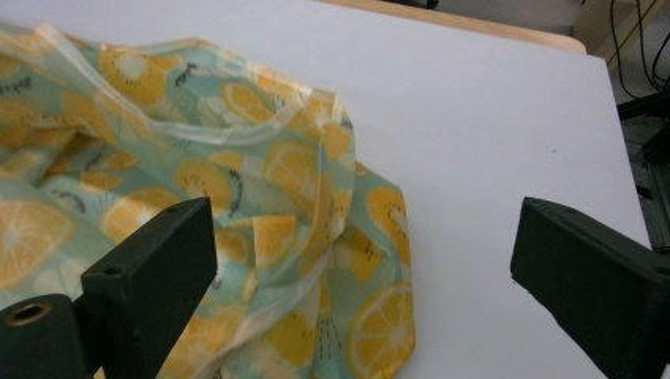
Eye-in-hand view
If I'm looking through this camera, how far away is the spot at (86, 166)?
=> From the viewpoint of this photo, the spot at (86, 166) is 246 mm away.
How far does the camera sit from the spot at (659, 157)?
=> From the lens, the spot at (659, 157) is about 1075 mm away.
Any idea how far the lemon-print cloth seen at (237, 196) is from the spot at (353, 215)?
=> Straight-line distance, the lemon-print cloth seen at (237, 196) to the spot at (353, 215): 69 mm.
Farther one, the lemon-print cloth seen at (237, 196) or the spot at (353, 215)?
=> Ranking the lemon-print cloth seen at (237, 196) and the spot at (353, 215) by depth, the farther comes out as the lemon-print cloth seen at (237, 196).
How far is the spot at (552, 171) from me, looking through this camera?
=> Measured from the camera, the spot at (552, 171) is 256 mm away.
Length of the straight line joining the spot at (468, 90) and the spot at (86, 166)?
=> Taking depth into account, the spot at (468, 90) and the spot at (86, 166) are 319 mm apart.
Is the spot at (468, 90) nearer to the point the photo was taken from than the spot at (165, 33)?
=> Yes.
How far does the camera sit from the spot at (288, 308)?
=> The spot at (288, 308) is at a depth of 123 mm.
